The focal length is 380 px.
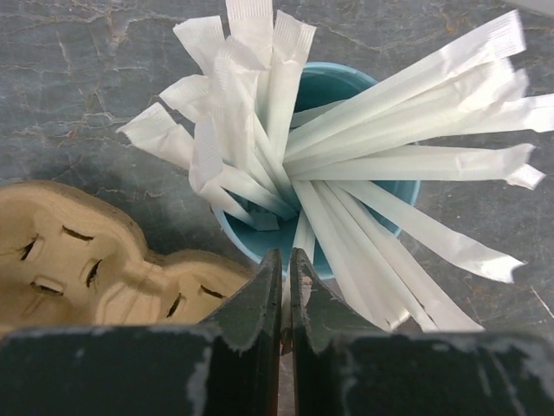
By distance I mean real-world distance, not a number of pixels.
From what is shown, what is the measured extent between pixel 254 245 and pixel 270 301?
0.336 ft

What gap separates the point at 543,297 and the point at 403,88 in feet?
1.34

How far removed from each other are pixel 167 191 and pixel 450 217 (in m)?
0.28

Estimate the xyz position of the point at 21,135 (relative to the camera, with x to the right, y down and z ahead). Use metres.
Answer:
(-0.189, -0.053, 0.282)

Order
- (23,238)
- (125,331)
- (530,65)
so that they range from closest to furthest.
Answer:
(125,331) → (23,238) → (530,65)

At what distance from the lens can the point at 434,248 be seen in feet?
0.56

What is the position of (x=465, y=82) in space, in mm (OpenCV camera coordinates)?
(72, -48, 140)

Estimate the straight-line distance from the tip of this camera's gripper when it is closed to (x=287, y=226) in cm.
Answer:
7.7

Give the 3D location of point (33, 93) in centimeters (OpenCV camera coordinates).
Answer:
(-17.9, -8.4, 28.0)

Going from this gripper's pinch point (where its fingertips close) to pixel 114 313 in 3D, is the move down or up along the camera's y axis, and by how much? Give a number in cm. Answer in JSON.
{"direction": "down", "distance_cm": 4.9}

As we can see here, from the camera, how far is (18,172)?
0.28 m

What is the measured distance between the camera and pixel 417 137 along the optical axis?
16.7cm

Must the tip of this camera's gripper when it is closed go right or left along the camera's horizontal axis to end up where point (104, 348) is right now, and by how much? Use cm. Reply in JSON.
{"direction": "left", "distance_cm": 1.9}

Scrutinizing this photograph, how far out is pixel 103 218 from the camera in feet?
0.77

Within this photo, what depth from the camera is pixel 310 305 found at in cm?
8.8

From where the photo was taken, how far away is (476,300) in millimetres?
404

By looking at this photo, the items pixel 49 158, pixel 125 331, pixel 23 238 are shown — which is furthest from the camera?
pixel 49 158

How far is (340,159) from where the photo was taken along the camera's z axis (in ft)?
0.66

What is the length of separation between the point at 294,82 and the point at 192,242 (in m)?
0.21

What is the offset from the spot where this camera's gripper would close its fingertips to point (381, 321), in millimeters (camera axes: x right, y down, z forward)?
(41, 29, 7)

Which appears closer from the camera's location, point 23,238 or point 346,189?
point 346,189

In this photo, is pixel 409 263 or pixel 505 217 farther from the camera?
pixel 505 217

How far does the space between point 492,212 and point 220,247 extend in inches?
11.38

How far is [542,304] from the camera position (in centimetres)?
42.8

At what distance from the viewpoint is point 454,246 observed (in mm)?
164

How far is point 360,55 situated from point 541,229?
0.946 ft

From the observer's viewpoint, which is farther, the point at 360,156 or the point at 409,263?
the point at 360,156
